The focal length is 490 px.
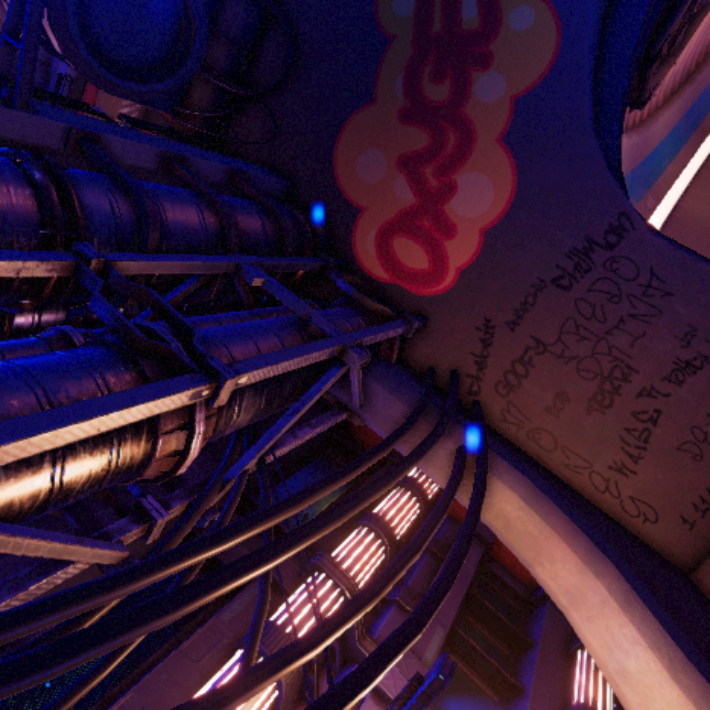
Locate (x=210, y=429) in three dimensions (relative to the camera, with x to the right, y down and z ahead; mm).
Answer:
(-1543, 772, 5470)

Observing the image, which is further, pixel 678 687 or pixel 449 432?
pixel 449 432

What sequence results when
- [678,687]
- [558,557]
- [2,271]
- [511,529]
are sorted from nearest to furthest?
[2,271] → [678,687] → [558,557] → [511,529]

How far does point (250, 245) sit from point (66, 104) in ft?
12.1

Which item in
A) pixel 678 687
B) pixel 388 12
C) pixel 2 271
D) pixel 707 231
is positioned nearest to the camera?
pixel 2 271

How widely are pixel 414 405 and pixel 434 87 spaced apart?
20.2 feet

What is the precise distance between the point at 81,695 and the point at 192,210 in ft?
18.9

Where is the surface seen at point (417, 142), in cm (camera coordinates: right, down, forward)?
(127, -431, 937)

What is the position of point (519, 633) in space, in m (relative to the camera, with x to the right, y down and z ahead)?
(3.36, 5.57, 10.24)

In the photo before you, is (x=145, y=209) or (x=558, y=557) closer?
(x=145, y=209)

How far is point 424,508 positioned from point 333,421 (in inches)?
148

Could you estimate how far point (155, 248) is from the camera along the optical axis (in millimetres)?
6456

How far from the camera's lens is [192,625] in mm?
7844

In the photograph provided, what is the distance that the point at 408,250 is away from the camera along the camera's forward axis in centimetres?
986

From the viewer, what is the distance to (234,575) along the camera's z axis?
3.88 meters

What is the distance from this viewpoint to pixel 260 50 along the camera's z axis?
10.7 m

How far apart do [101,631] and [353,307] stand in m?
6.74

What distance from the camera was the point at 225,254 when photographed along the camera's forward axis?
756cm

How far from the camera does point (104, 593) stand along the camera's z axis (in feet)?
11.9

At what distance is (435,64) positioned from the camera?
8.93 metres

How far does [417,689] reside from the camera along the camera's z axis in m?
4.75

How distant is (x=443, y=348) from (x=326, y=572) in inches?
180

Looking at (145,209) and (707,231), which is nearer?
(145,209)
